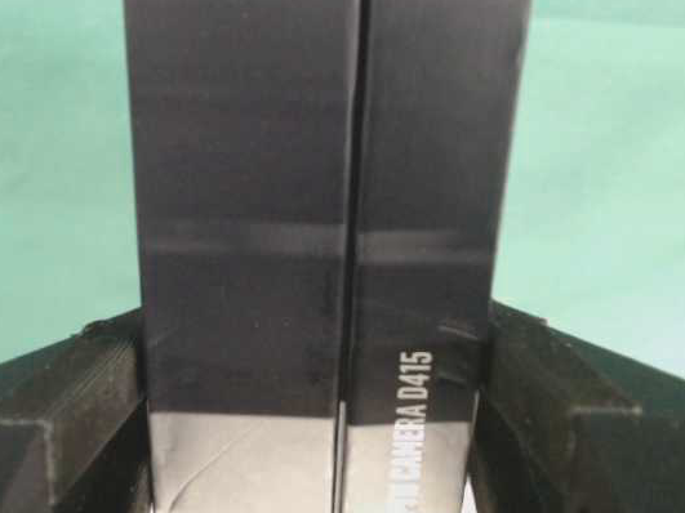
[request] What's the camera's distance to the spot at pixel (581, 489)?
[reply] 9.0cm
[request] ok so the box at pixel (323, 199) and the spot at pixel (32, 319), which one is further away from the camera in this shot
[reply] the spot at pixel (32, 319)
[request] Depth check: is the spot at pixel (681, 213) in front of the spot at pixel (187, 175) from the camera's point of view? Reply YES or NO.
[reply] NO
